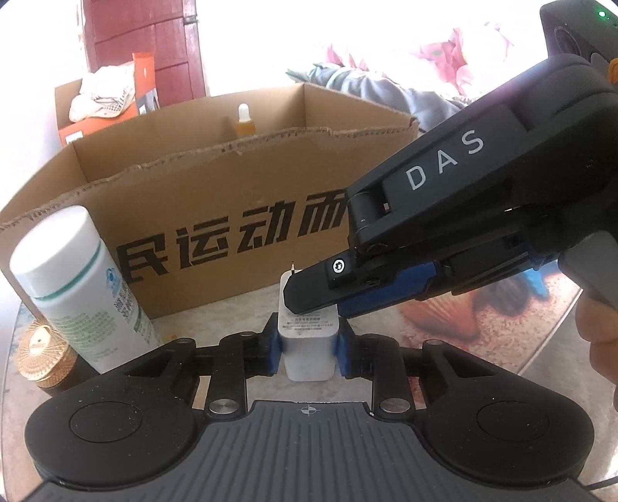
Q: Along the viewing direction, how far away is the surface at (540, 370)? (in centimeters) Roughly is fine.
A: 14 cm
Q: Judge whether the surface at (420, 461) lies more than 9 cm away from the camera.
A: no
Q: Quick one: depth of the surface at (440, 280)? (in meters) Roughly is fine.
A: 0.12 m
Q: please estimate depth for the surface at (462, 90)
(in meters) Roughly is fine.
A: 0.56 m
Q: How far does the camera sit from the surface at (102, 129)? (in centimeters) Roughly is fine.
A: 25 cm
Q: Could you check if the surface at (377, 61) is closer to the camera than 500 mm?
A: no
